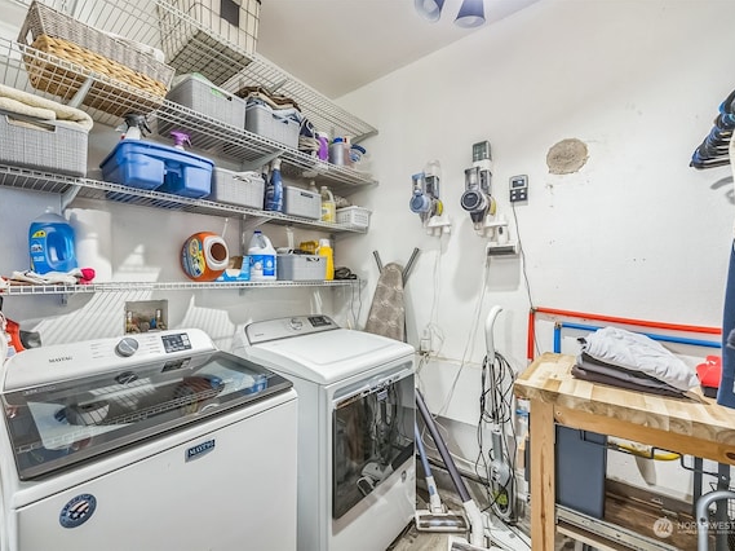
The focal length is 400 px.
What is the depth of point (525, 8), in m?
1.749
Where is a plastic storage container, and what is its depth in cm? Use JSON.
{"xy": [25, 142], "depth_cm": 108.4}
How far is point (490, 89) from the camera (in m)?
1.849
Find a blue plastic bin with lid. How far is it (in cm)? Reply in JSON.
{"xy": [158, 168], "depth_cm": 131.3}
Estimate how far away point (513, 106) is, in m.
1.779
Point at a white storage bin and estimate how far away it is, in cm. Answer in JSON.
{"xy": [208, 101], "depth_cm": 145.2}
